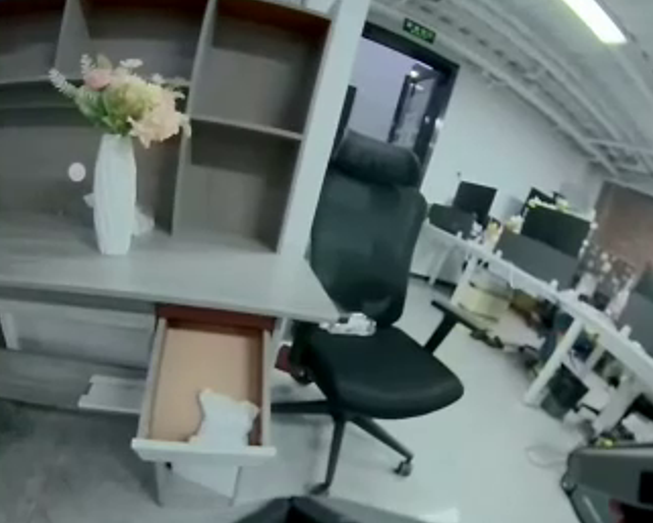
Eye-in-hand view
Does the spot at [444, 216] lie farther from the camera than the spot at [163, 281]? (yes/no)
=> Yes
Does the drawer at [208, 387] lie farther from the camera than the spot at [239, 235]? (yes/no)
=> No
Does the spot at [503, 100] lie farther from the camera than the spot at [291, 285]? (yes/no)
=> Yes
